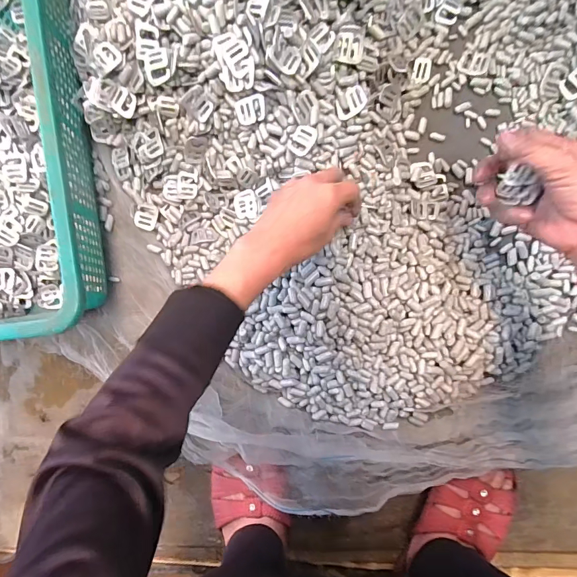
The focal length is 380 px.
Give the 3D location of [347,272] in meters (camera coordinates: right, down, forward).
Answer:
(0.063, -0.015, 0.429)

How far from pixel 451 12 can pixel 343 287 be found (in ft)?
1.154

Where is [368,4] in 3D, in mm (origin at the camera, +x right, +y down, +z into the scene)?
(85, -307, 468)

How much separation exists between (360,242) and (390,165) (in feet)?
0.316

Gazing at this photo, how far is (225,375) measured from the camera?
0.481 meters

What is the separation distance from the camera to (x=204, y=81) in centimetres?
43.7

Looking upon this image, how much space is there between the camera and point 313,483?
0.418m

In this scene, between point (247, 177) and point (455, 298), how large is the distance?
285 mm

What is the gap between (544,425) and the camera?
46.7 cm

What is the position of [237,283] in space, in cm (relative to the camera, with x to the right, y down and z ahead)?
(-4.4, -0.2, 31.7)

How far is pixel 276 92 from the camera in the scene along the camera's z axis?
0.435m

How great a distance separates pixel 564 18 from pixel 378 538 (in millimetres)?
653

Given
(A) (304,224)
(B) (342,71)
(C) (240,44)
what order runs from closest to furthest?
(A) (304,224)
(C) (240,44)
(B) (342,71)

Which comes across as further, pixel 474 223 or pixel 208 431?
pixel 474 223

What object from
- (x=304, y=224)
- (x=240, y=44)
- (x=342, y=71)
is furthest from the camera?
(x=342, y=71)

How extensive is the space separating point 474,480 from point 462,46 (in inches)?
20.20

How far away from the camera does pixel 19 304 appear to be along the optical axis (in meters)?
0.477

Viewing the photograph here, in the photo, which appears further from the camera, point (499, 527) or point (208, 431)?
point (499, 527)

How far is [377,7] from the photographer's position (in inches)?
18.47

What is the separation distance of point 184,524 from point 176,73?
1.833ft

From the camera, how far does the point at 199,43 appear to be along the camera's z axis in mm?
428

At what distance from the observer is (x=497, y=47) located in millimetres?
499

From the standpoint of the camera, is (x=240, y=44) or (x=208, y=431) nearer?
(x=208, y=431)
